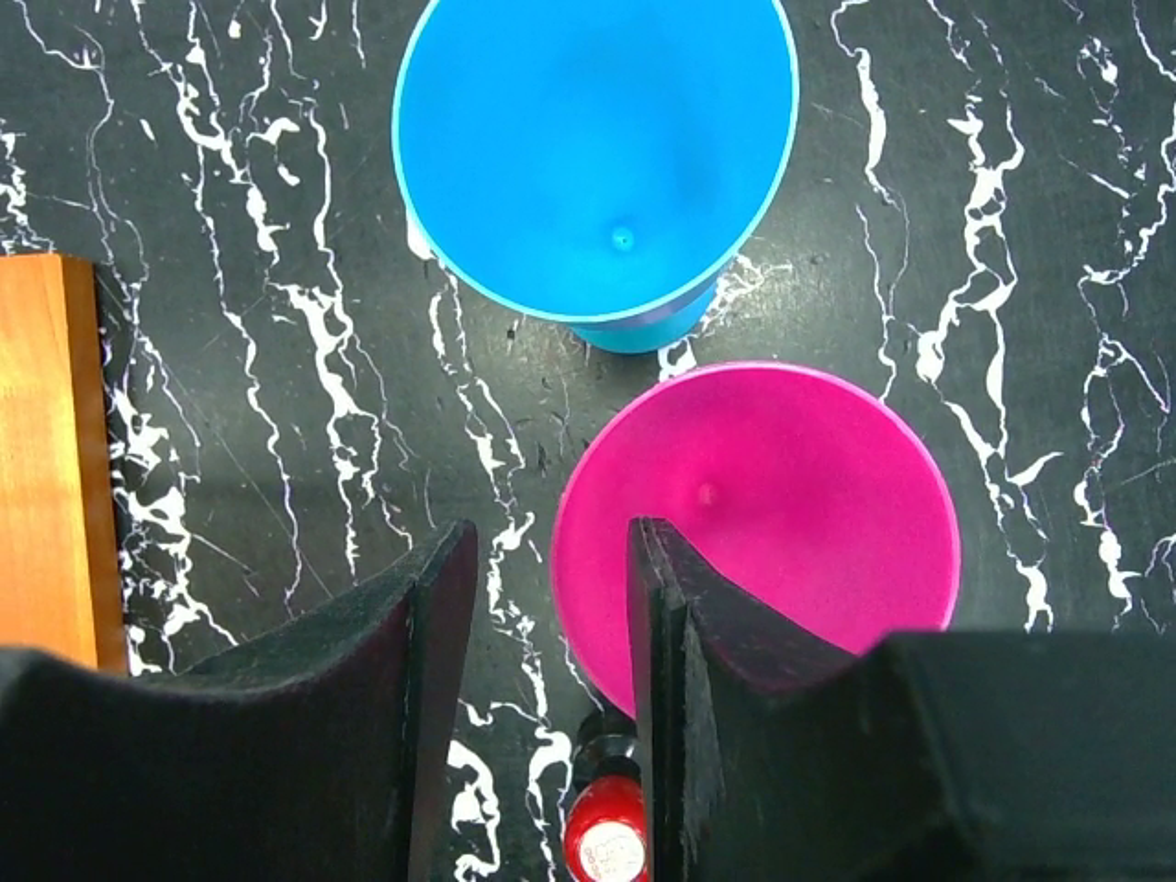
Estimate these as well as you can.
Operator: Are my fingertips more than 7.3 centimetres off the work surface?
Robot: yep
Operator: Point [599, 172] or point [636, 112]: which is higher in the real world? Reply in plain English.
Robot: Of point [599, 172] and point [636, 112], point [636, 112] is higher.
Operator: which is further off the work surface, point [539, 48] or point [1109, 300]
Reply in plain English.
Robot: Of point [539, 48] and point [1109, 300], point [539, 48] is higher.
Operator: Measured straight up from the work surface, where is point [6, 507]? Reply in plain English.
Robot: Measured up from the work surface, point [6, 507] is at 2.0 centimetres.
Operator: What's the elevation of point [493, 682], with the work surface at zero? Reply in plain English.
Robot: Measured up from the work surface, point [493, 682] is at 0.0 centimetres.
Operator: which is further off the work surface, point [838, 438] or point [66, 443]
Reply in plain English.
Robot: Of point [838, 438] and point [66, 443], point [838, 438] is higher.
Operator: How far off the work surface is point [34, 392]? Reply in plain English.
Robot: Measured up from the work surface, point [34, 392] is at 2.0 centimetres.
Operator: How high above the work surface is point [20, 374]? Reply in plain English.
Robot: Point [20, 374] is 2.0 centimetres above the work surface.
